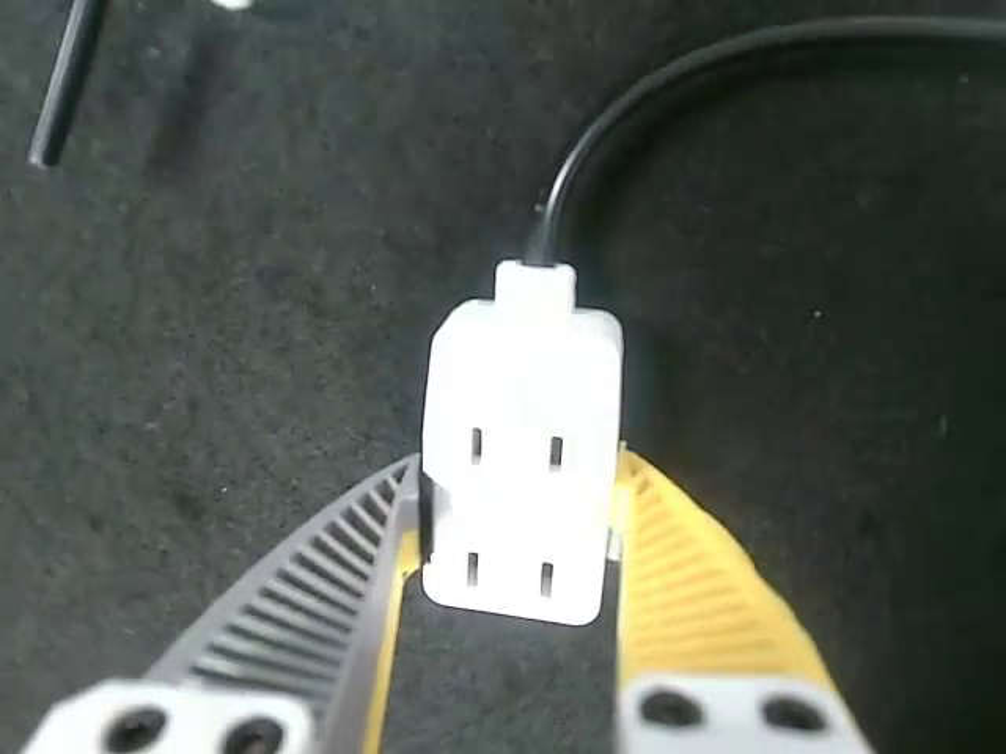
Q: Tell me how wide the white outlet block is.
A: 3.0 centimetres
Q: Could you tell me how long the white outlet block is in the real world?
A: 5.6 centimetres
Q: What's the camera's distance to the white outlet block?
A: 10.7 centimetres
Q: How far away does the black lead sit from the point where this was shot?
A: 10.9 centimetres
